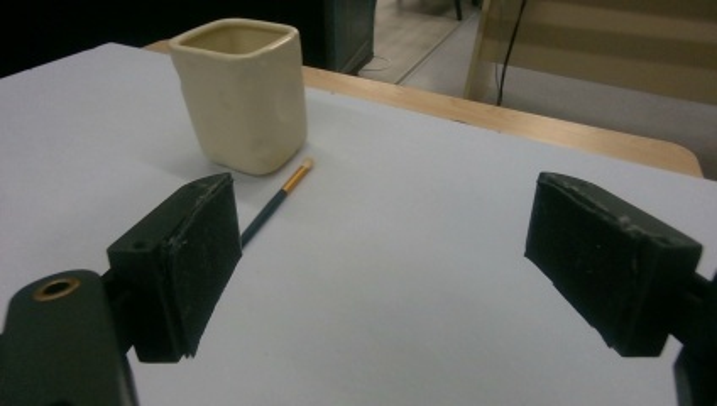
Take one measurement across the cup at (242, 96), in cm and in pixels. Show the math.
Actual size ≈ 9.6 cm
Edge pixels: (185, 102), (303, 91)
Size in pixels = √((303 − 185)² + (102 − 91)²) = 119 px
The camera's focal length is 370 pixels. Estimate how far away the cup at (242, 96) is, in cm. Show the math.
Distance = focal length × actual size ÷ size in pixels = 370 × 9.6 ÷ 119 = 29.8 cm
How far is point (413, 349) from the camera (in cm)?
21.0
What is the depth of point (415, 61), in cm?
240.6
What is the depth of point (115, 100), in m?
0.435
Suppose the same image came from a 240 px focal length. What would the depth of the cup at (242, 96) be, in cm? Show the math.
Distance = focal length × actual size ÷ size in pixels = 240 × 9.6 ÷ 119 = 19.4 cm
